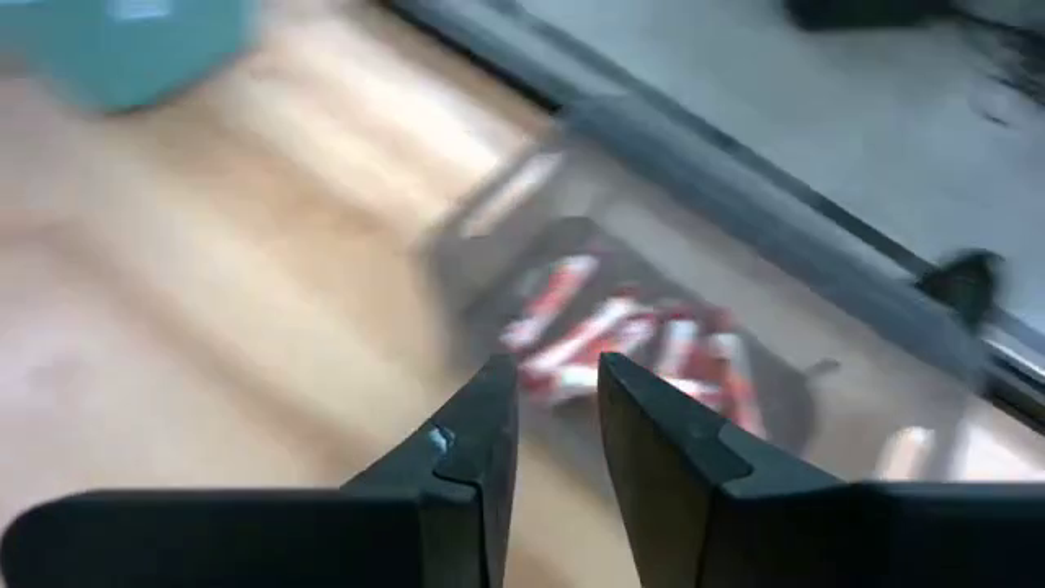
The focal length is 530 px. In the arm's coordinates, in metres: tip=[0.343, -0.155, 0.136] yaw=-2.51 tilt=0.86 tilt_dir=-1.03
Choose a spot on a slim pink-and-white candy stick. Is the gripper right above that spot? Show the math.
Slim pink-and-white candy stick: at (575, 268)
Where the gripper would land: (508, 485)
Error right in the image ≈ 0.033 m
Error up in the image ≈ 0.107 m
Image right, in the arm's axes = (cos(yaw), sin(yaw)) = (cos(-2.51), sin(-2.51)) = (-0.807, -0.590)
Image up, in the arm's axes = (-sin(yaw), cos(yaw)) = (0.590, -0.807)
Move = error right × image right + error up × image up = 0.033 × (-0.807, -0.590) + 0.107 × (0.590, -0.807) = (0.036, -0.106) m
Goal = tip + move = (0.343, -0.155) + (0.036, -0.106) = (0.379, -0.261) m
Length of the move = √(0.036² + (-0.106)²) = 0.112 m
Lined up (within 0.02 m)? 0.112 ≥ 0.02, so no
